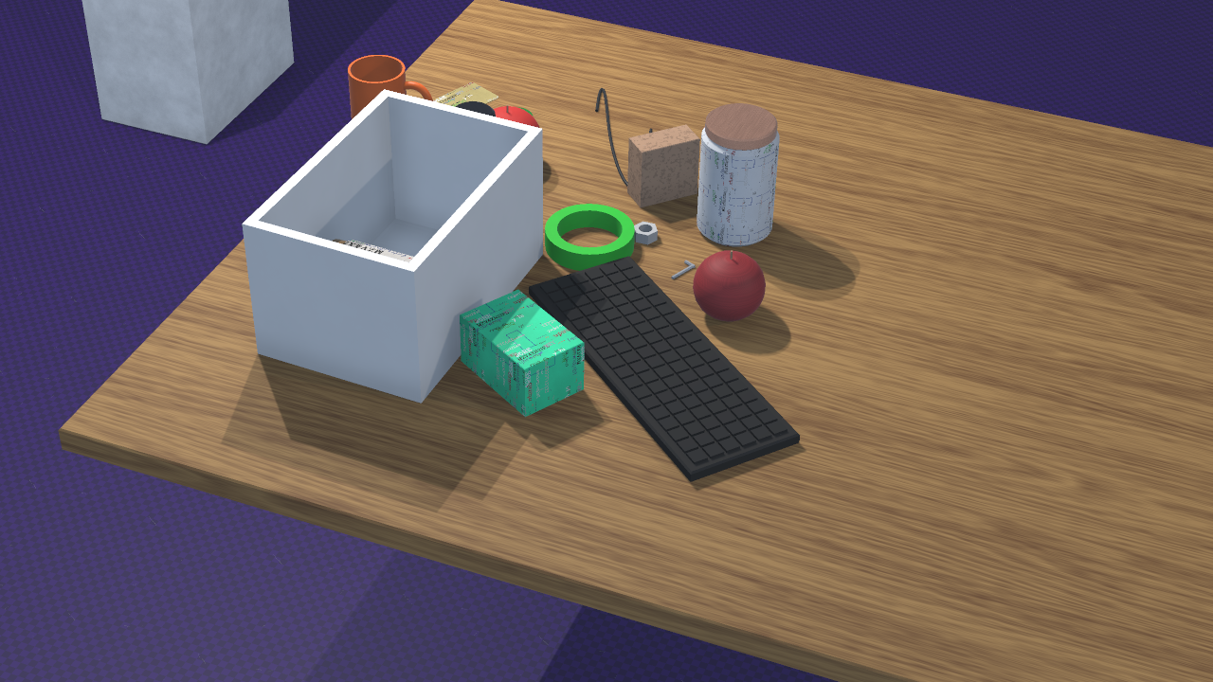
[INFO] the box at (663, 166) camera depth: 7.5 feet
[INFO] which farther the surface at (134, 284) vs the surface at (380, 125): the surface at (134, 284)
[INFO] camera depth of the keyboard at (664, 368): 6.7 feet
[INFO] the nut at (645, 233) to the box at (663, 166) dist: 0.3 feet
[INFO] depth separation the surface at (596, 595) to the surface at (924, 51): 7.5 feet
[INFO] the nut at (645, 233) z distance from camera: 7.4 feet
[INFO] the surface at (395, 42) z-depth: 13.5 feet
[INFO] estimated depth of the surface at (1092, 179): 7.8 feet
